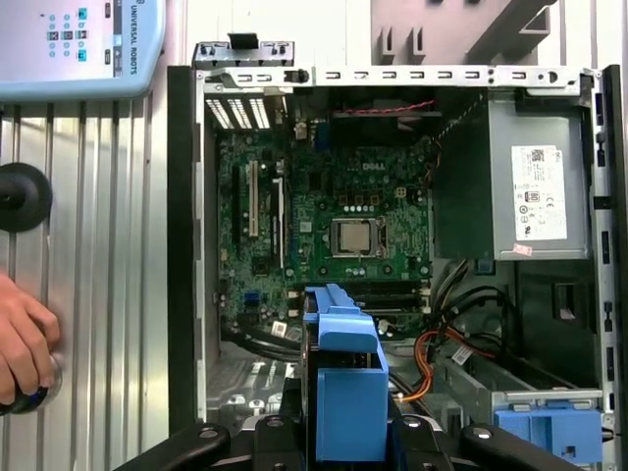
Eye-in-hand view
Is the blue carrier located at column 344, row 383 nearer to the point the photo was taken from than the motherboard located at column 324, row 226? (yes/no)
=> Yes
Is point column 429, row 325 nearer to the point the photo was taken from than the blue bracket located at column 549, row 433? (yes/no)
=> No
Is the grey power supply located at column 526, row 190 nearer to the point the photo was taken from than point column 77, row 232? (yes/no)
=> Yes
